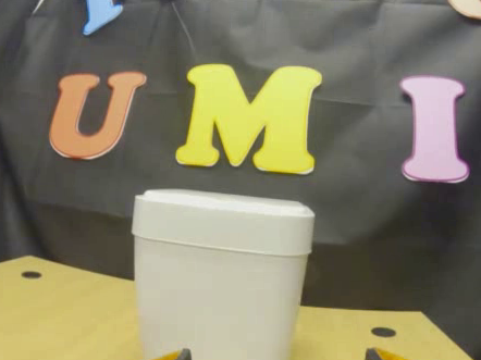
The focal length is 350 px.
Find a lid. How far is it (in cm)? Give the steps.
Position in the image: (207, 219)
Edge pixels: (134, 211), (313, 231)
Apparent size = √((313 - 134)² + (231 - 211)²) = 180 px
True size ≈ 19.0 cm
Distance = focal length × true size / apparent size = 350 × 19.0 / 180 = 36.9 cm
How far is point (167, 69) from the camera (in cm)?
86.0
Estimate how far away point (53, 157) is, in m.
0.856
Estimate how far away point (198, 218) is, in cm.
34.1
